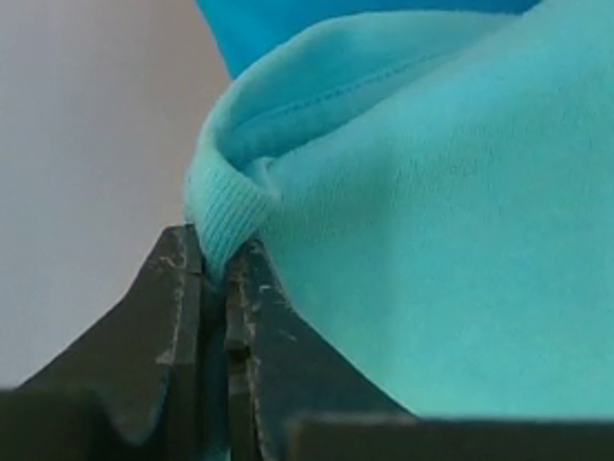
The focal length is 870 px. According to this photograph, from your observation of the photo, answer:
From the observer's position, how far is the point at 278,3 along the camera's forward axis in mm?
306

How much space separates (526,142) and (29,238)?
200 mm

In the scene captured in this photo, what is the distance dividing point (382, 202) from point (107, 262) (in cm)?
20.1

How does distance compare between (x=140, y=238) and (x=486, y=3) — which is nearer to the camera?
(x=486, y=3)

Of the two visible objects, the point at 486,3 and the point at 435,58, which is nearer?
the point at 435,58

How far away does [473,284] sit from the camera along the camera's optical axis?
0.583 ft

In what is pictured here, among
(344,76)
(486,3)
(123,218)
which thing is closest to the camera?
(344,76)

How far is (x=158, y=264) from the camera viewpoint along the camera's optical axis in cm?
12.2

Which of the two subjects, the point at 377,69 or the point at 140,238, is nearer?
the point at 377,69

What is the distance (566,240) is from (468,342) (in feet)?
0.096

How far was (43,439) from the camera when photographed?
0.038m

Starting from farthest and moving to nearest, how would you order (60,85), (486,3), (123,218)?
(123,218), (60,85), (486,3)

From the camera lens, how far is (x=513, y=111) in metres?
0.175

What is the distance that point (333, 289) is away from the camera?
6.46 inches

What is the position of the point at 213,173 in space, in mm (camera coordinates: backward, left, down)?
(-135, 15, -9)

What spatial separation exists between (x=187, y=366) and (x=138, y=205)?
0.276 metres

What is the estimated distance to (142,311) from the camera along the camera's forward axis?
103 mm

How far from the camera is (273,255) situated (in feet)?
0.483

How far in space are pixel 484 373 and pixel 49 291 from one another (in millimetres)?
191

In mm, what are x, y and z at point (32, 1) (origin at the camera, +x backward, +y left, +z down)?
(-315, 105, -87)

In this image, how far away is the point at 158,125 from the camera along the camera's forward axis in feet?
1.212

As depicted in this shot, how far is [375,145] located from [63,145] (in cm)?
19.6

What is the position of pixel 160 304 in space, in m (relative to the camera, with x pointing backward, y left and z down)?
(-0.105, 0.018, 0.009)
